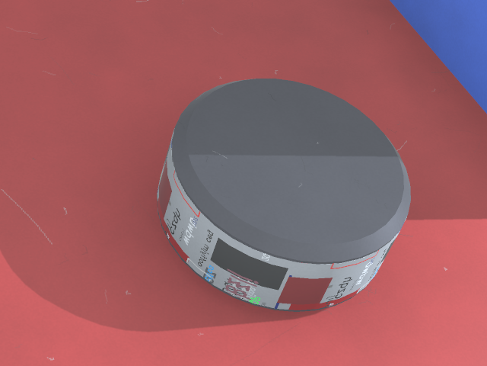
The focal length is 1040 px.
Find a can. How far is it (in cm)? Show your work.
Position in the image: (281, 194)
Edge pixels: (171, 140), (389, 249)
Apparent span = sqrt((389 - 171)**2 + (249 - 140)**2) = 244 px
Physical span ~ 8.1 cm
Depth = focal length * physical span / apparent span = 1040 * 8.1 / 244 = 34.5 cm
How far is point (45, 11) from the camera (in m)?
0.428
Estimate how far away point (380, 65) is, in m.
0.460
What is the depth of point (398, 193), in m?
0.355
